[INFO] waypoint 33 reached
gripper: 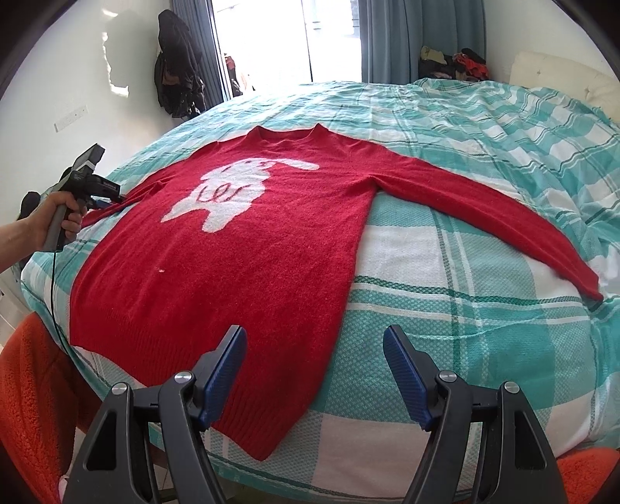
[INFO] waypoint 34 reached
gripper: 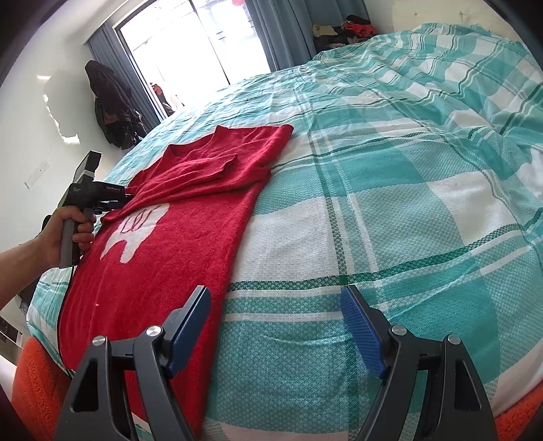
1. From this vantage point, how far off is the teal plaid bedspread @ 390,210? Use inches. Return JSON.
{"estimate_in": 5.7}
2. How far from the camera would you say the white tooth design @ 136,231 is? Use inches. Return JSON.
{"estimate_in": 9.1}
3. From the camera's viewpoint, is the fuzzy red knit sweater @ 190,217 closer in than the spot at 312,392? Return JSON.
{"estimate": false}
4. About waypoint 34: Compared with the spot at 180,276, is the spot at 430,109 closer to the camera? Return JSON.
{"estimate": false}
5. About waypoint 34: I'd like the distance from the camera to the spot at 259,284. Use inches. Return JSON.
{"estimate_in": 5.4}
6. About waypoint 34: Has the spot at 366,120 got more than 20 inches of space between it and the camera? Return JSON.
{"estimate": false}
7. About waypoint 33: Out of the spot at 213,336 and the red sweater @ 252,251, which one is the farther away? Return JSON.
{"estimate": "red sweater @ 252,251"}
